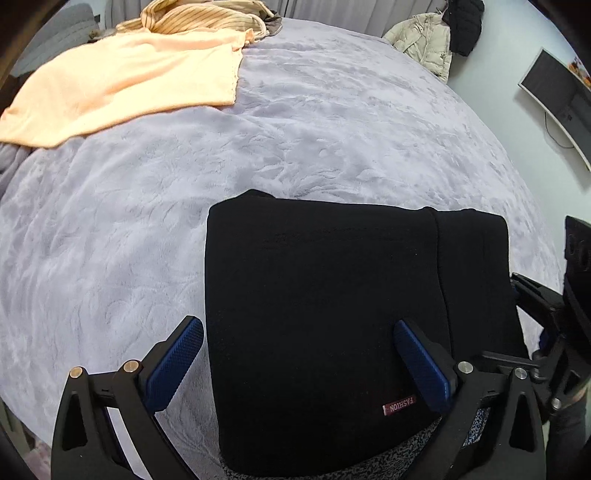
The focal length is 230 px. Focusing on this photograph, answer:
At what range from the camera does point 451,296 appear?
126 mm

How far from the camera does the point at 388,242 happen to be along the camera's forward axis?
0.430 ft

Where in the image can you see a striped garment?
[199, 16]

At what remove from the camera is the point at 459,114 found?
46.8 cm

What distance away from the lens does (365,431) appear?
84 millimetres

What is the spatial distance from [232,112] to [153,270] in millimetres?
235

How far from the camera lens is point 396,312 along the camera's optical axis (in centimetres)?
11.5

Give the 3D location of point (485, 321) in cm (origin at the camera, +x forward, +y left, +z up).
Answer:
(12.4, -14.4, -5.3)

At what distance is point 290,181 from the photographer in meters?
0.22

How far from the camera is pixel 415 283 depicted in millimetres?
124

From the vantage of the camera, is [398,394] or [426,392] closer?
[426,392]

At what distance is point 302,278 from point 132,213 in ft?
0.57

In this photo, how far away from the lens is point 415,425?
0.08 meters

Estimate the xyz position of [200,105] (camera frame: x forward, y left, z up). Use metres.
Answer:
(0.254, 0.137, 0.208)

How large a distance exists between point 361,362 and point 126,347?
0.522 feet

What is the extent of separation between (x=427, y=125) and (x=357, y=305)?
0.43 meters

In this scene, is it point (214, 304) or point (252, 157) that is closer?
point (214, 304)
